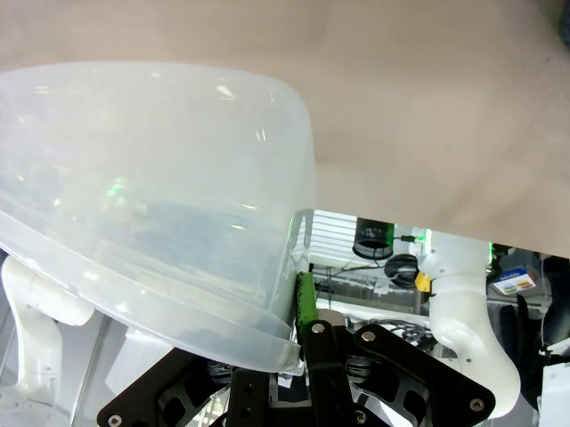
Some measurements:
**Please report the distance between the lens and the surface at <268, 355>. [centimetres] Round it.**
Approx. 10cm.

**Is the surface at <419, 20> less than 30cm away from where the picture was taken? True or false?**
True.

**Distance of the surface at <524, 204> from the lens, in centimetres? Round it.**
Approx. 33cm.

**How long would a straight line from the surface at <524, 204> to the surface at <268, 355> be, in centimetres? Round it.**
Approx. 39cm.

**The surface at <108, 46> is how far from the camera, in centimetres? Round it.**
Approx. 28cm.

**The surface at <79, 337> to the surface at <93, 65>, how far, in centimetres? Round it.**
Approx. 341cm.

